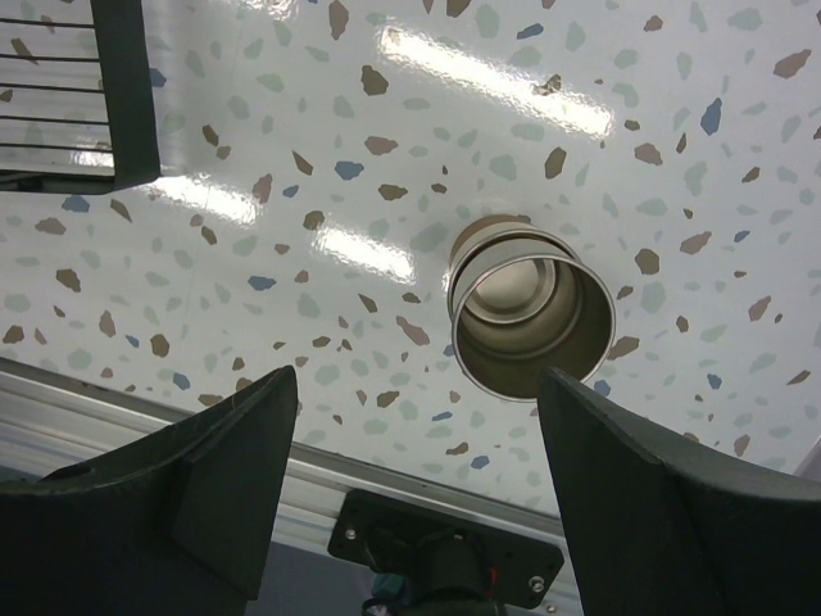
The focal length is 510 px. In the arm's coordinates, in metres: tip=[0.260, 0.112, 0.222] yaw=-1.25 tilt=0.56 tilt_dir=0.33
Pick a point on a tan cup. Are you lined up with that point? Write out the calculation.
Tan cup: pixel (529, 308)
Spot straight below the gripper: (420, 246)
Offset right in the image ≈ 0.068 m
Offset up in the image ≈ -0.030 m
Image right, in the arm's axes = (cos(yaw), sin(yaw)) = (cos(-1.25), sin(-1.25)) = (0.315, -0.949)
Image up, in the arm's axes = (-sin(yaw), cos(yaw)) = (0.949, 0.315)
Move = offset right × image right + offset up × image up = 0.068 × (0.315, -0.949) + (-0.030) × (0.949, 0.315) = (-0.007, -0.074) m
Goal = tip + move = (0.260, 0.112) + (-0.007, -0.074) = (0.253, 0.038) m
Length of the move = √((-0.007)² + (-0.074)²) = 0.074 m
Lined up (within 0.02 m)? 0.074 ≥ 0.02, so no
